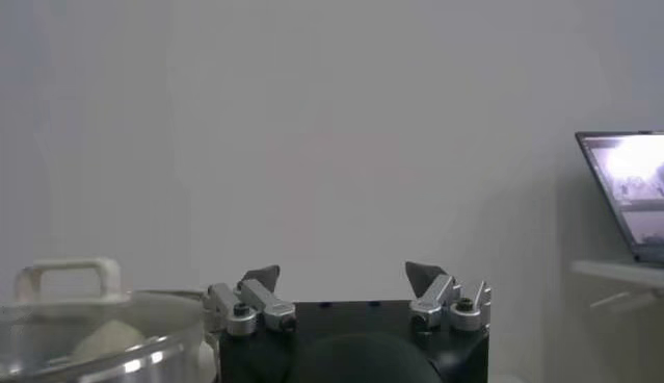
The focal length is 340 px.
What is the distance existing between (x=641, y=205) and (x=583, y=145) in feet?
0.456

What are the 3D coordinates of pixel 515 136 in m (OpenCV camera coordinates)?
(0.390, -0.116, 0.722)

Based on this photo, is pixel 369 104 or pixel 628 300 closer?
pixel 628 300

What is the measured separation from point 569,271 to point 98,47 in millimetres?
1079

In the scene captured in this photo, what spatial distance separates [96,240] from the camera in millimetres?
683

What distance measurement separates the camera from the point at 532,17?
2.431 feet

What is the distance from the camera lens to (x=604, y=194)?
0.601 m

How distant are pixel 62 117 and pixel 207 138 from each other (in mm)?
292

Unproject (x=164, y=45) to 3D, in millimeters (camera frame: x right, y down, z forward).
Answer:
(-348, -304, 716)

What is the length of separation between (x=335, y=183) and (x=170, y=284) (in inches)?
15.33

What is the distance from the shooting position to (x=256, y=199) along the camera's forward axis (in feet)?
2.306

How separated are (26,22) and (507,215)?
106.2 cm

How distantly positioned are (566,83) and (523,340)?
55.0 centimetres

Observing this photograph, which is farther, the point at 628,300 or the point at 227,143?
the point at 227,143

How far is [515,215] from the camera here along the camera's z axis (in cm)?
70.9

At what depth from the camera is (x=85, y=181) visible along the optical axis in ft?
2.258

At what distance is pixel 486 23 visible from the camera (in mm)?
739

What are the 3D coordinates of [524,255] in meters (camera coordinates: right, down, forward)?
(0.400, 0.133, 0.702)

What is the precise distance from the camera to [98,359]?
249mm

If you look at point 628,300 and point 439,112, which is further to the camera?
point 439,112

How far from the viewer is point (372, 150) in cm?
71.7
